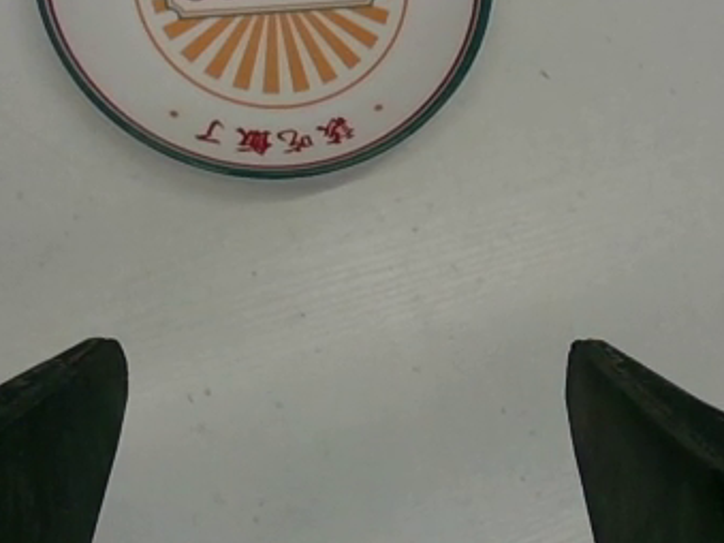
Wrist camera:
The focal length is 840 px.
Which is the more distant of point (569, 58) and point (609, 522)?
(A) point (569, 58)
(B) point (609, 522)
A
